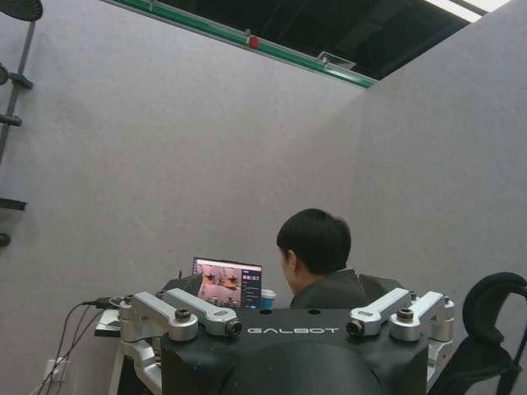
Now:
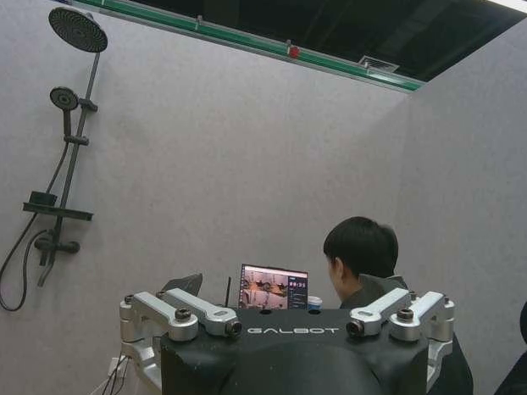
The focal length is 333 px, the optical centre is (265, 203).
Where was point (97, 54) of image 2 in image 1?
[31, 24]
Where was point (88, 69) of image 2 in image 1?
[21, 40]
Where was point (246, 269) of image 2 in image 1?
[198, 262]
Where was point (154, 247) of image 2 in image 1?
[98, 239]
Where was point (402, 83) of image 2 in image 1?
[357, 80]
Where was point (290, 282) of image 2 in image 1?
[243, 276]
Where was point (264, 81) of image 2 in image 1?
[221, 68]
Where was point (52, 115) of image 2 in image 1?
out of view
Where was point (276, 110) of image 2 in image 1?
[233, 99]
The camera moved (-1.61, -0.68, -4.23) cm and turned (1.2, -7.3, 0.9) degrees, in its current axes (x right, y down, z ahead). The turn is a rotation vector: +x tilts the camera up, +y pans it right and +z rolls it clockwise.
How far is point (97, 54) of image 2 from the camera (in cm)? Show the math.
Same point in image 1: (31, 24)
Lens distortion: small
Corrected for the turn = (31, 24) rotated by (-1.2, 7.3, -0.9) degrees = (89, 49)
Parallax in x = 89 - 97 = -8 px, too small to triangulate
Depth by eye: about 167.8 cm
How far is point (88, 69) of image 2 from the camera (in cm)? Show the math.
Same point in image 1: (21, 40)
Lens distortion: small
Corrected for the turn = (21, 40) rotated by (-1.2, 7.3, -0.9) degrees = (81, 64)
Parallax in x = 81 - 88 = -7 px, too small to triangulate
Depth by eye: about 173.2 cm
